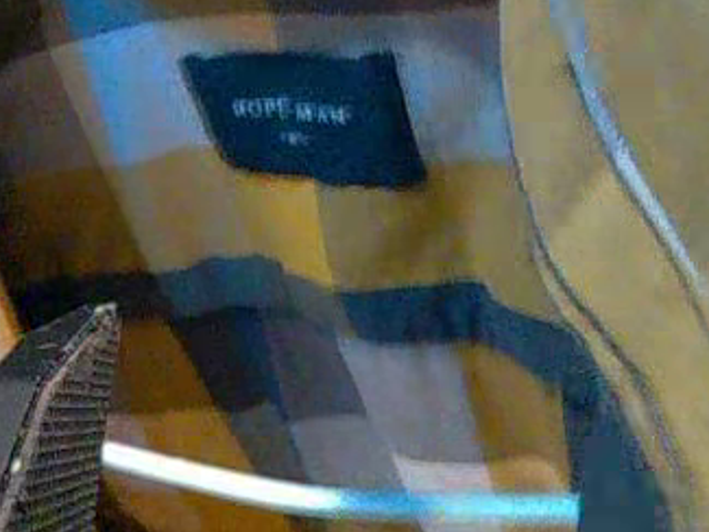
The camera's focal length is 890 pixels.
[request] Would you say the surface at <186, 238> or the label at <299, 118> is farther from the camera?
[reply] the surface at <186, 238>
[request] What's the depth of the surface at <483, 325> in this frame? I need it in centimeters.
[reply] 20.4 cm
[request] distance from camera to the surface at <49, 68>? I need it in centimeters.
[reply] 21.7 cm
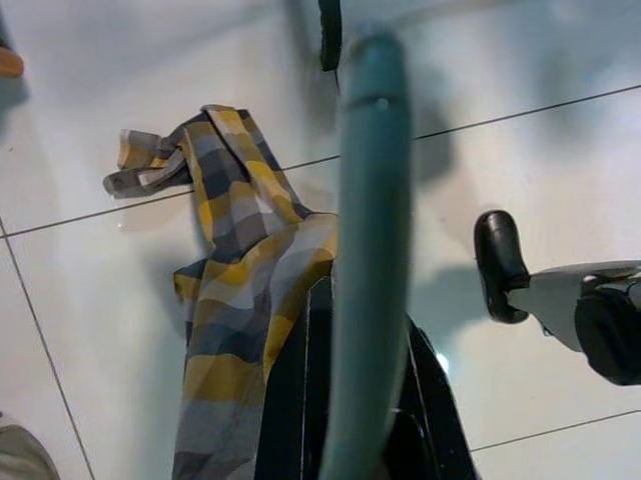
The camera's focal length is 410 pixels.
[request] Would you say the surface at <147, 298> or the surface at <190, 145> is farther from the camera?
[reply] the surface at <147, 298>
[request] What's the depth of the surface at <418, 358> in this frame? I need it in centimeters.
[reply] 7.9 cm
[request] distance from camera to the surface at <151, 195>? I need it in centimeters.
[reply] 63.0 cm
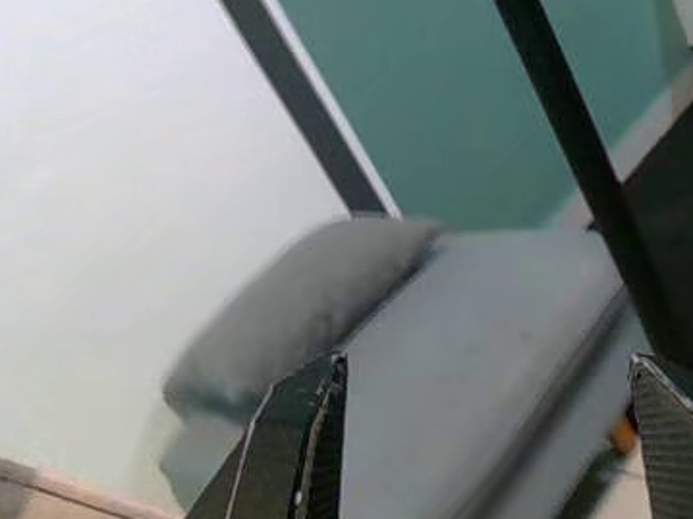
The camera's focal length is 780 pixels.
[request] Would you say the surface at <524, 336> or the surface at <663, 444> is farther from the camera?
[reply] the surface at <524, 336>
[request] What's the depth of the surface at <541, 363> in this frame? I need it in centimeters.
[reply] 86.5 cm
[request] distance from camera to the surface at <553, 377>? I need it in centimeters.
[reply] 85.2 cm
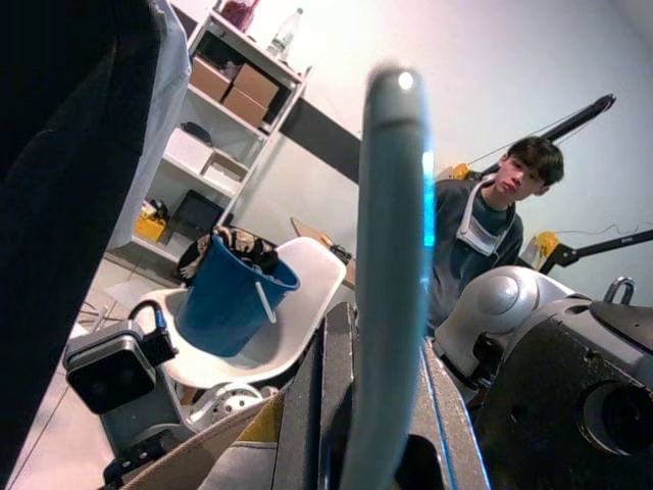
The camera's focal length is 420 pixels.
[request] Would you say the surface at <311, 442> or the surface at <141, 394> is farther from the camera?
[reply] the surface at <141, 394>
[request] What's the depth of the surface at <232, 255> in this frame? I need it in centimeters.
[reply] 101.5 cm
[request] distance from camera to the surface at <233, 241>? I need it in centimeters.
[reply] 112.7 cm
